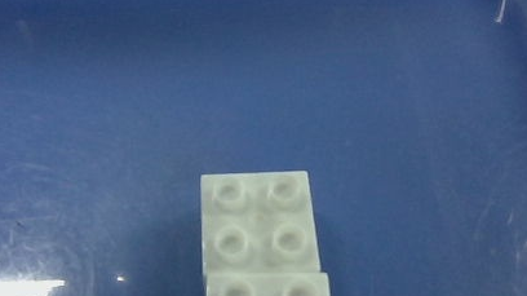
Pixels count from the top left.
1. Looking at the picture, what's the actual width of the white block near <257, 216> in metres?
It measures about 0.031 m.
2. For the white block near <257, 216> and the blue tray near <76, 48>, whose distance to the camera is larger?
Looks like the blue tray.
